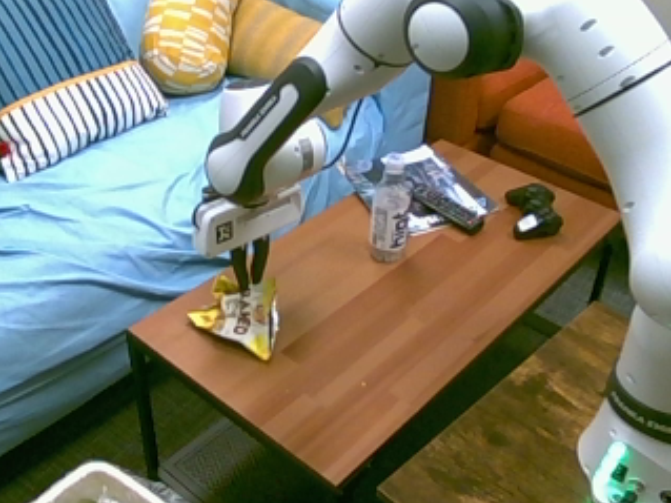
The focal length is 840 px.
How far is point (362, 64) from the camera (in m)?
0.969
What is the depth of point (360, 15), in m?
0.941
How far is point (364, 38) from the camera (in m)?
0.948
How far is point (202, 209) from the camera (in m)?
1.232
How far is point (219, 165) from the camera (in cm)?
110.0
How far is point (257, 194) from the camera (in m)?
1.101
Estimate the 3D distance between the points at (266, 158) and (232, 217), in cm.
22.1
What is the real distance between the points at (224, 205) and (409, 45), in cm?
42.2
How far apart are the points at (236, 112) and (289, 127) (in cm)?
18.2
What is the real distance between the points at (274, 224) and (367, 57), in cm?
42.5
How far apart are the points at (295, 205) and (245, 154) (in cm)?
28.2
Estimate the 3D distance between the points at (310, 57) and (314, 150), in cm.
19.1
